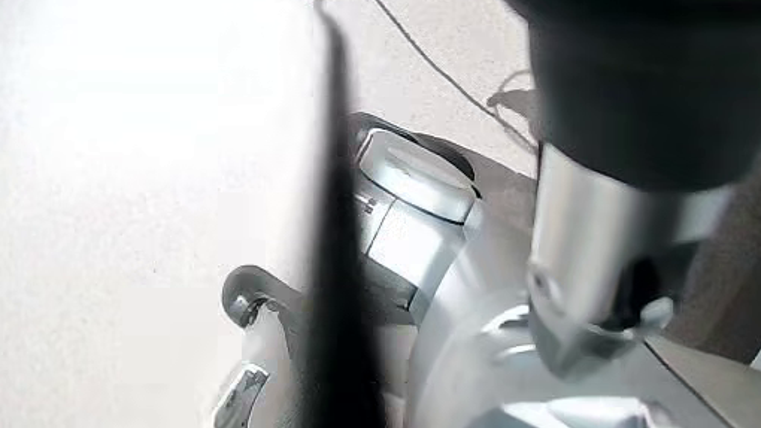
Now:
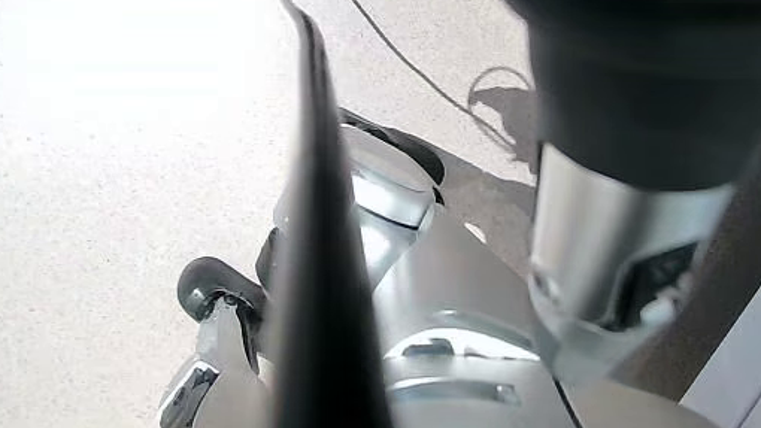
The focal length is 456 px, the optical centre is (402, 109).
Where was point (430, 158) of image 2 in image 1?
[461, 161]
